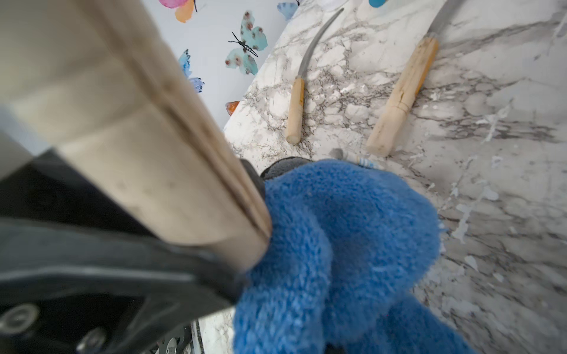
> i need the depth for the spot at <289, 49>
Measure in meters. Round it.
0.47 m
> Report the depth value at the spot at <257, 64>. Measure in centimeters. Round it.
60 cm
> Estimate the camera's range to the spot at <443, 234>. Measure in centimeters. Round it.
15 cm
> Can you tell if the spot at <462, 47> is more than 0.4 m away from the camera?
nope
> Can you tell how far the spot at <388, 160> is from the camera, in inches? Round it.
8 in
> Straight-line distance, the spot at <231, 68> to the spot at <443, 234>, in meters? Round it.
0.60 m
